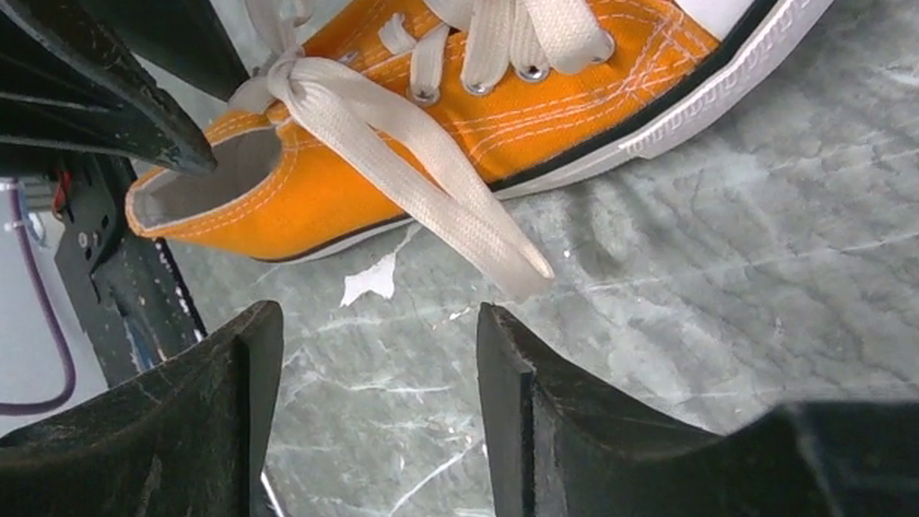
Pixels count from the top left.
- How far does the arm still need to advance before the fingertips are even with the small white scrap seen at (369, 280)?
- Still 0.079 metres.
